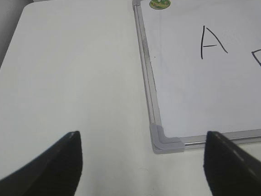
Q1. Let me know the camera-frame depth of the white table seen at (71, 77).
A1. 468 millimetres

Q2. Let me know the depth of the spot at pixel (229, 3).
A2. 551 millimetres

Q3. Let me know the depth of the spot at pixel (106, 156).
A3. 364 millimetres

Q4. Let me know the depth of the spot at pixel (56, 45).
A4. 531 millimetres

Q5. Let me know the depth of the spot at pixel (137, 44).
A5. 506 millimetres

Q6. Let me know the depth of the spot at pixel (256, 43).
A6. 464 millimetres

